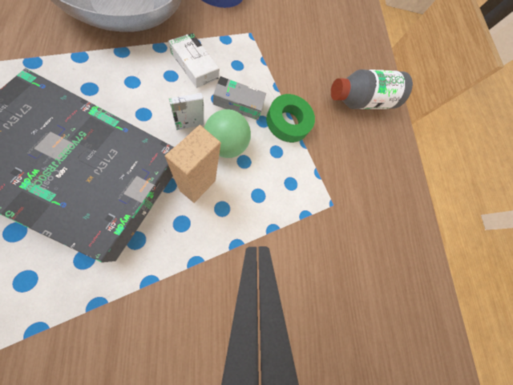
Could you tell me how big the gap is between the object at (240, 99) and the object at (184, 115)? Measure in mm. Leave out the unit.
29
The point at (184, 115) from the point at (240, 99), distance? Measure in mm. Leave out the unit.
79
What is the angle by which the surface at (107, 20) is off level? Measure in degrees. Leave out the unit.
84
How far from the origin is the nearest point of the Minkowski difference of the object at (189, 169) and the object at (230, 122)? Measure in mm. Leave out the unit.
18
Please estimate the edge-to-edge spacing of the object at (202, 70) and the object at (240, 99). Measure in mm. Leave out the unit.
11
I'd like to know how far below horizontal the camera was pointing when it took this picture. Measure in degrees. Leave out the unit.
70
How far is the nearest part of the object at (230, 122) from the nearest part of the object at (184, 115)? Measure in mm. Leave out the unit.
12
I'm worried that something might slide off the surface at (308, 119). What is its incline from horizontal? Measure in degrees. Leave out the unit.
0
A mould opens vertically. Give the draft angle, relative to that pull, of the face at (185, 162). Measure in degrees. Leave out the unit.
90
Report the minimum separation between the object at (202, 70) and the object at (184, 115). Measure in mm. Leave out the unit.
50
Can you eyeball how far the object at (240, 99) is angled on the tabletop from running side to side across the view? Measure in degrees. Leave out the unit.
14
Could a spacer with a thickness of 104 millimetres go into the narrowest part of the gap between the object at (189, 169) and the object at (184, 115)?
Nope.
